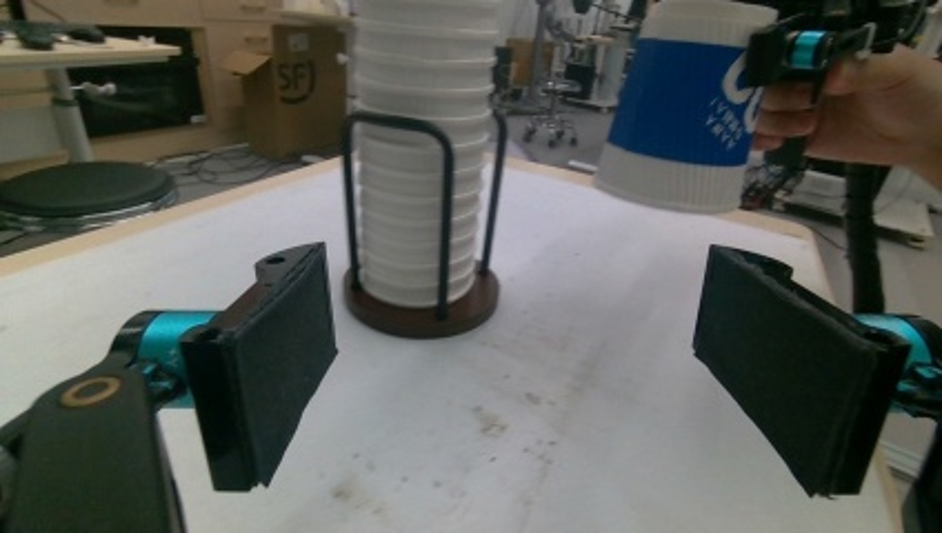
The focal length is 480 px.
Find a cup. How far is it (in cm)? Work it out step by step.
Pixel: (676, 149)
Opposite edges: (625, 89), (753, 115)
Size in the image = √((753 − 625)² + (115 − 89)²) = 131 px
True size ≈ 6.0 cm
Distance = focal length × true size / size in the image = 480 × 6.0 / 131 = 22.0 cm
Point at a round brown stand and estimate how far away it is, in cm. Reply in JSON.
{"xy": [396, 320], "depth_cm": 29.3}
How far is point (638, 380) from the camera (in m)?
0.28
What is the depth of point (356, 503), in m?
0.20
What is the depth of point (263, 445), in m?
0.07
